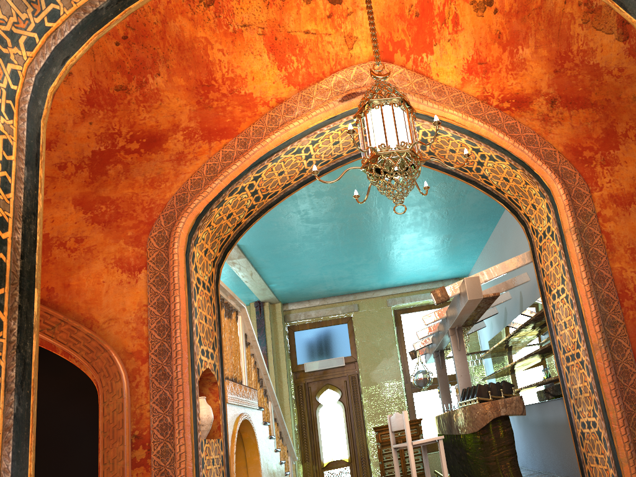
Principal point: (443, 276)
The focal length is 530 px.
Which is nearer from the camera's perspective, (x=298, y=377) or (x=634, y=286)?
(x=634, y=286)

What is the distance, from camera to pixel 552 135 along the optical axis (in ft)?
18.2

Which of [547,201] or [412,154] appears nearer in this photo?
[412,154]

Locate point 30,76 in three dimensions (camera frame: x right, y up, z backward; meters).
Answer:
(-2.11, 1.01, -2.67)

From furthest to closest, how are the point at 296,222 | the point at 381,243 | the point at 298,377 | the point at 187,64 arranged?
the point at 298,377 > the point at 381,243 > the point at 296,222 > the point at 187,64

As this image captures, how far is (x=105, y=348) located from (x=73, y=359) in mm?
275

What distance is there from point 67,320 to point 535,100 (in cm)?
482

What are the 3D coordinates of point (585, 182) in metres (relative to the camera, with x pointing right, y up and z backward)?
(1.41, 0.96, -5.41)

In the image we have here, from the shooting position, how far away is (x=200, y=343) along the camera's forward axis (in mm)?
4894

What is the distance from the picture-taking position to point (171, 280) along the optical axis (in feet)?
15.1

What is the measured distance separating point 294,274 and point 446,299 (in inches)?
209

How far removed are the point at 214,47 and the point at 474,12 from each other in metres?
2.54

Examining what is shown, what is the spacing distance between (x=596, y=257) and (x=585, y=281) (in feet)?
1.02

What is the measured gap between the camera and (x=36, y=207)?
2622mm

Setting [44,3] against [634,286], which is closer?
[44,3]

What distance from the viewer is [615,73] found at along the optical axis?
581 cm

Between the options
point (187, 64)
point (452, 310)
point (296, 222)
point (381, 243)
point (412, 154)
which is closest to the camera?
point (412, 154)

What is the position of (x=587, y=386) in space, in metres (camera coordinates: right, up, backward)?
(1.42, -1.08, -5.20)

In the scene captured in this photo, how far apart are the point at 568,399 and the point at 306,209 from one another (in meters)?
4.58

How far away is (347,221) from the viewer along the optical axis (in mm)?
8450

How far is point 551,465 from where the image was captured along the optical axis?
853 cm

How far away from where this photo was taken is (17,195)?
248 cm

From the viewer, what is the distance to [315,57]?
17.1 ft
